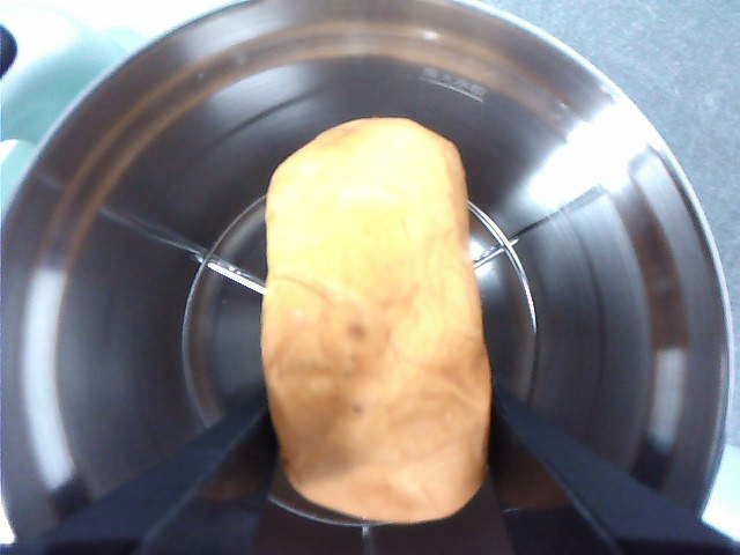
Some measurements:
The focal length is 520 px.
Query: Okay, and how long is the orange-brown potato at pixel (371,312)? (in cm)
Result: 8.0
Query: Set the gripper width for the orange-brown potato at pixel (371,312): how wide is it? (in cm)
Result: 4.3
